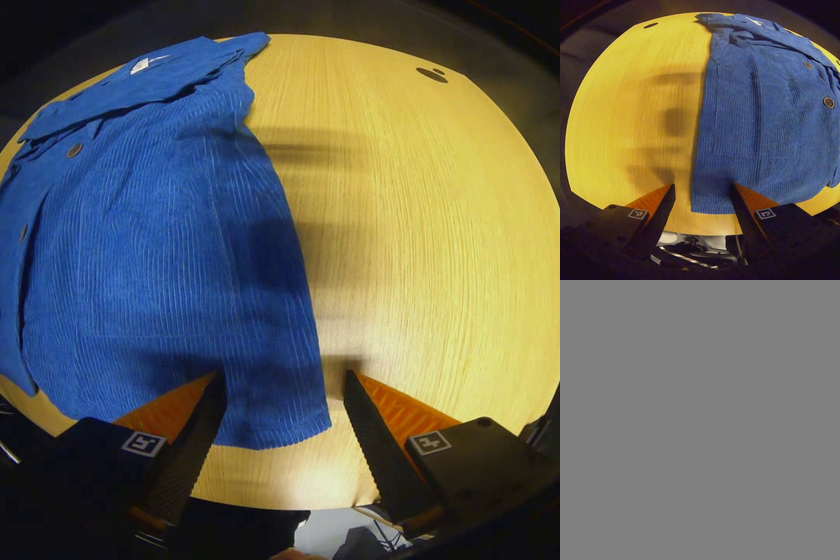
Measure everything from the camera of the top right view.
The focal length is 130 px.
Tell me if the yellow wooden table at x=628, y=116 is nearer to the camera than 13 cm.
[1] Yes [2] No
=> 2
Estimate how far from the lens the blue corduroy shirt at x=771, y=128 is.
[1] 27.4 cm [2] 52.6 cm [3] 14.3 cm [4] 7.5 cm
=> 3
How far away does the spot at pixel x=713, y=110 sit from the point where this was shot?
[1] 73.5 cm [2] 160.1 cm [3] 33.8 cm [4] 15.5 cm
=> 4
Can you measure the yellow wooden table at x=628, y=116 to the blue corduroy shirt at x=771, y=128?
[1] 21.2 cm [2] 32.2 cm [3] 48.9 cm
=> 1
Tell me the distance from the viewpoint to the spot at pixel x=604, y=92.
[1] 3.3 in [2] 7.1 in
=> 2
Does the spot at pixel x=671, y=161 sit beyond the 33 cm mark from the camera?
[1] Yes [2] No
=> 2
